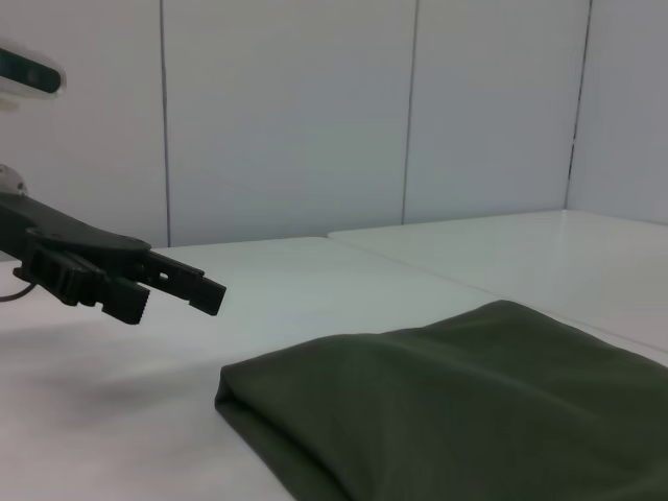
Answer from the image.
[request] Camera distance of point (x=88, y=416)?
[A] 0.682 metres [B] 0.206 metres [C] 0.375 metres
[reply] [C]
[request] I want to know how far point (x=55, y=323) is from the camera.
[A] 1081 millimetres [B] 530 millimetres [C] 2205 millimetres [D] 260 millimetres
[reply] [B]
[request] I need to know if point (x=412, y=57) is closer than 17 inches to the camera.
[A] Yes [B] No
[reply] [B]
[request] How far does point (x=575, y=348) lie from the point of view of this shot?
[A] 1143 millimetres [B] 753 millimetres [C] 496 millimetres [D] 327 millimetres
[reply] [C]
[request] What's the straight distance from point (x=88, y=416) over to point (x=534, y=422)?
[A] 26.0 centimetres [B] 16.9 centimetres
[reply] [A]
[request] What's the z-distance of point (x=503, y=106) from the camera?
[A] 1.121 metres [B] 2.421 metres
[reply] [A]
